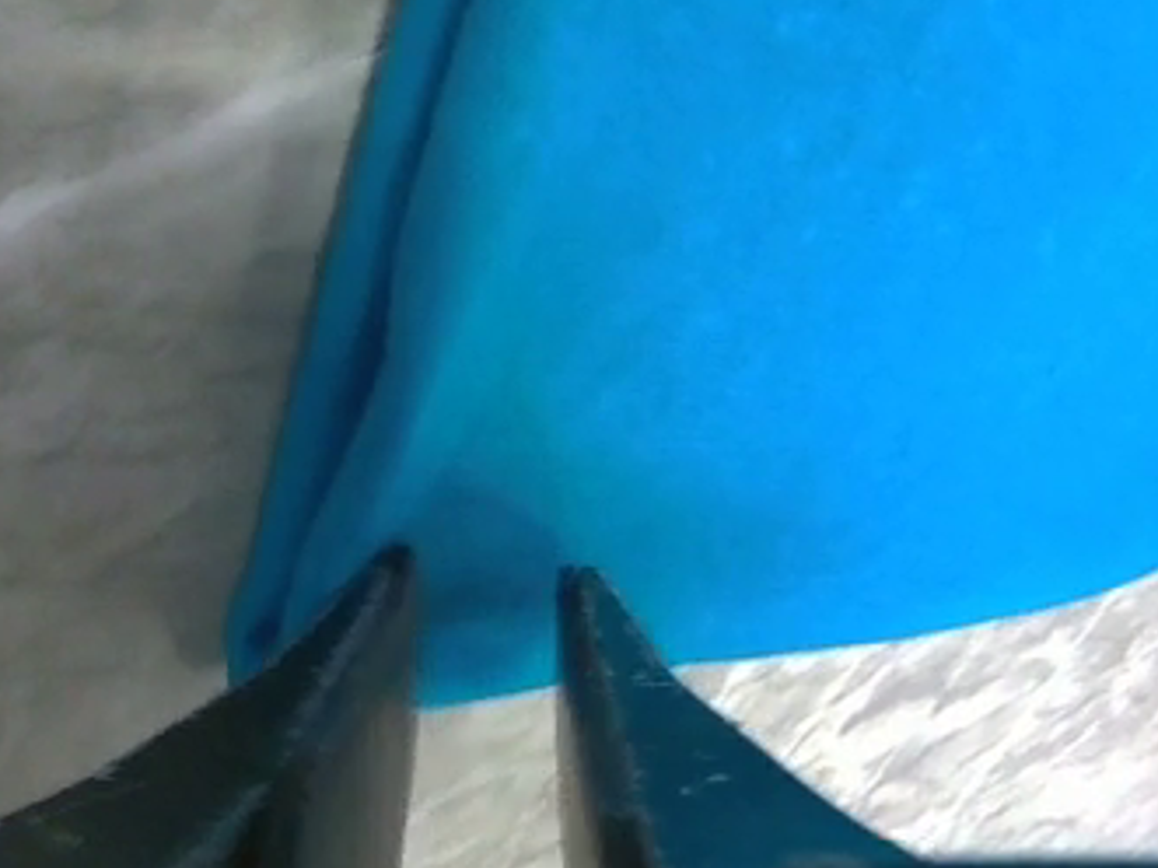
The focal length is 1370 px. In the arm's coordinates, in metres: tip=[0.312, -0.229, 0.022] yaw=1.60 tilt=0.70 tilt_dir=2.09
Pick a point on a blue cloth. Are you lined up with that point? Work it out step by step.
Blue cloth: at (974, 15)
Where the gripper would land if lowered straight down: (449, 561)
Offset right in the image ≈ 0.073 m
Offset up in the image ≈ 0.049 m
Image right, in the arm's axes = (cos(yaw), sin(yaw)) = (cos(1.60), sin(1.60)) = (-0.029, 1.000)
Image up, in the arm's axes = (-sin(yaw), cos(yaw)) = (-1.000, -0.029)
Move = offset right × image right + offset up × image up = 0.073 × (-0.029, 1.000) + 0.049 × (-1.000, -0.029) = (-0.051, 0.072) m
New position = tip + move = (0.312, -0.229) + (-0.051, 0.072) = (0.261, -0.157) m
Length of the move = √((-0.051)² + 0.072²) = 0.088 m
Lined up (within 0.02 m)? 0.088 ≥ 0.02, so no
